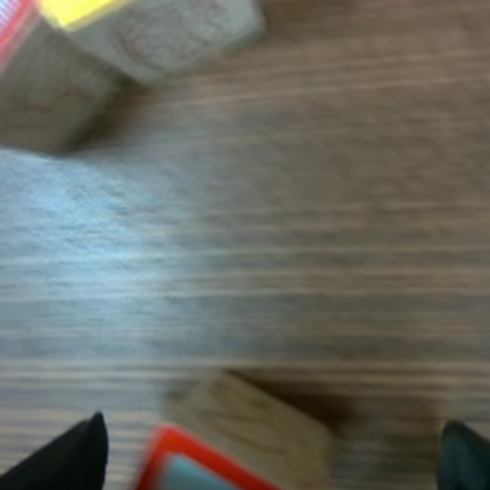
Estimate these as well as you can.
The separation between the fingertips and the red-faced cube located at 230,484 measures 0.020 metres.
